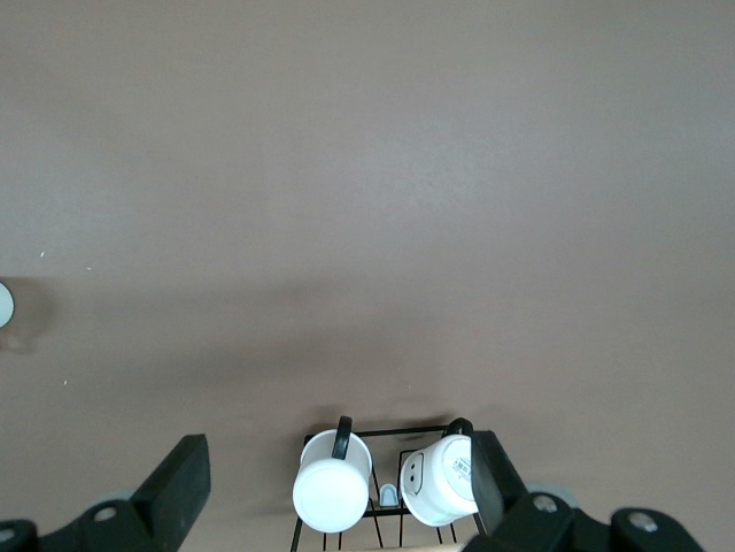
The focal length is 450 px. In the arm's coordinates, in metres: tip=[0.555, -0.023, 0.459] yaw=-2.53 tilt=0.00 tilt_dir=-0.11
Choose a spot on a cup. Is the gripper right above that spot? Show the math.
Cup: at (330, 488)
Where the gripper would land: (360, 283)
Gap right in the image ≈ -0.035 m
Gap up in the image ≈ -0.214 m
Image right, in the arm's axes = (cos(yaw), sin(yaw)) = (cos(-2.53), sin(-2.53)) = (-0.819, -0.574)
Image up, in the arm's axes = (-sin(yaw), cos(yaw)) = (0.574, -0.819)
Move = gap right × image right + gap up × image up = -0.035 × (-0.819, -0.574) + (-0.214) × (0.574, -0.819) = (-0.094, 0.195) m
Target = tip + move = (0.555, -0.023) + (-0.094, 0.195) = (0.461, 0.172) m
Distance to move = √((-0.094)² + 0.195²) = 0.216 m
Lined up (within 0.02 m)? 0.216 ≥ 0.02, so no
